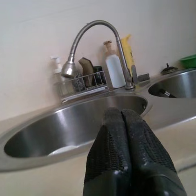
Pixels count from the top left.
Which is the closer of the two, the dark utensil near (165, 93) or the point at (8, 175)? The point at (8, 175).
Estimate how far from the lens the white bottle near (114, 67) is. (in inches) About 25.1 inches.
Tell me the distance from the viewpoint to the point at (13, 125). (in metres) About 0.571 metres.
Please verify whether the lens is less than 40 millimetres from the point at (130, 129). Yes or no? No.
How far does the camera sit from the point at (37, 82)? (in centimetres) About 68.8 centimetres.
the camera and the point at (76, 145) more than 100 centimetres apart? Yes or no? No.
